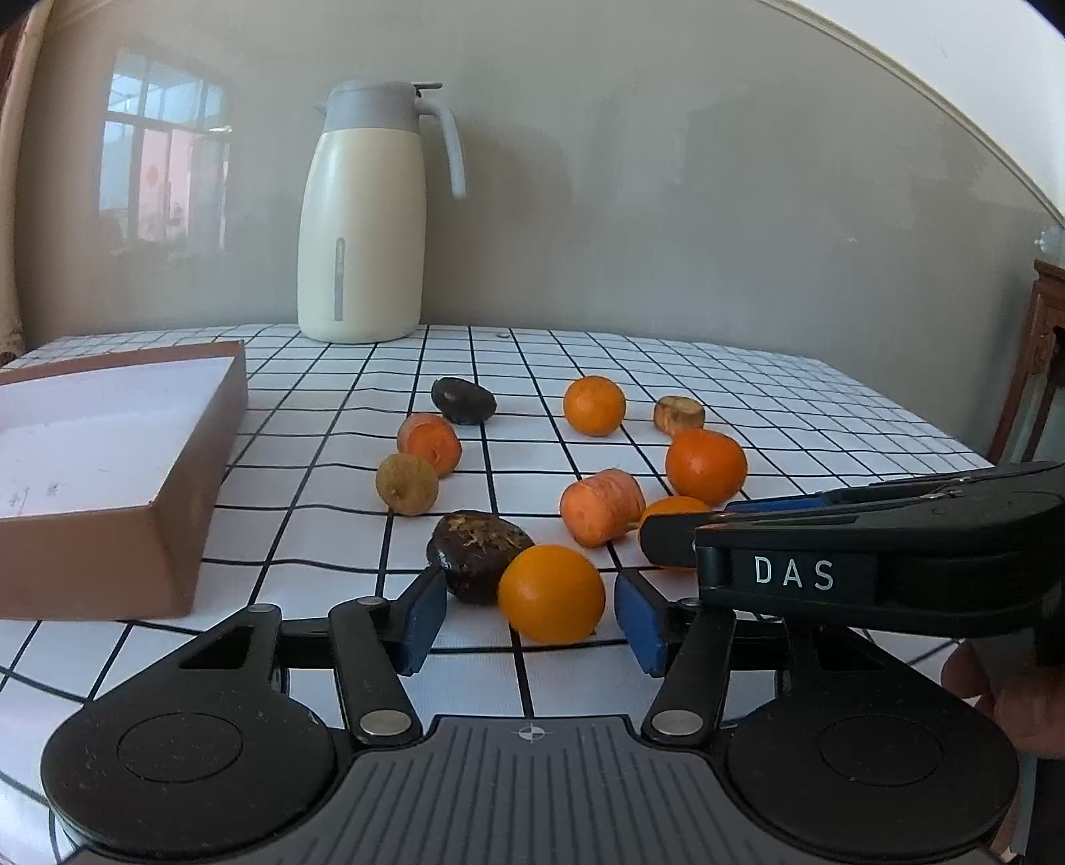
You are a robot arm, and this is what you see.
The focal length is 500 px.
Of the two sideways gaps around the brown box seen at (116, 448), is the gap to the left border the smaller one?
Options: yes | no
yes
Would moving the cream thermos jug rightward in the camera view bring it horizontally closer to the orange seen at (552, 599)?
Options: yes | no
yes
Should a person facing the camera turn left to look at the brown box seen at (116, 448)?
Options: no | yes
no
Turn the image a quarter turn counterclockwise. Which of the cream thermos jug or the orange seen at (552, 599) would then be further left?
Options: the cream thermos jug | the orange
the cream thermos jug
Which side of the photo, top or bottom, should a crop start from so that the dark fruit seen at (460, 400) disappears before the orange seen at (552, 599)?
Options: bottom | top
top
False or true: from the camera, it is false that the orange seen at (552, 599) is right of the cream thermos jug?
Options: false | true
false
